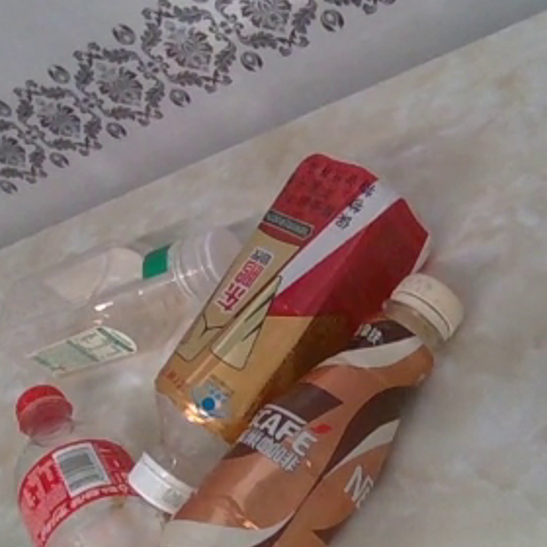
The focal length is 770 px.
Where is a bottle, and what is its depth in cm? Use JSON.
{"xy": [264, 516], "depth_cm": 29.8}
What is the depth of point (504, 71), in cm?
42.0
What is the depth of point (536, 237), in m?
0.356
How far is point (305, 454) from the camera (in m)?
0.304
